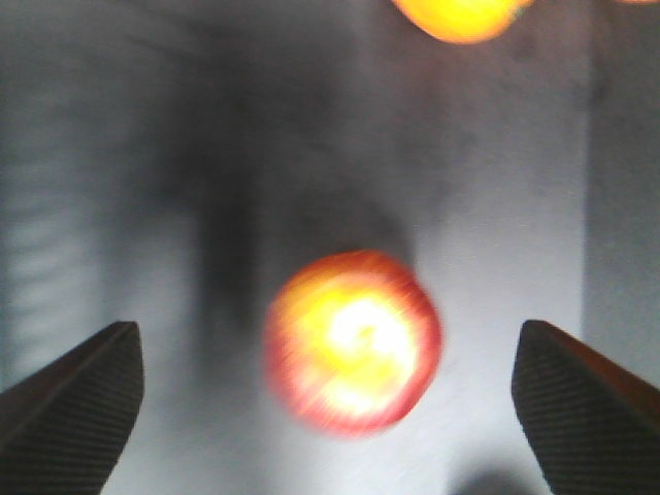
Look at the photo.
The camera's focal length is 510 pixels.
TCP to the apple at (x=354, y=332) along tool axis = 4.7 centimeters
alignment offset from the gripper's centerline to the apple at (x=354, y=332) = 0.8 centimeters right; 2.1 centimeters down
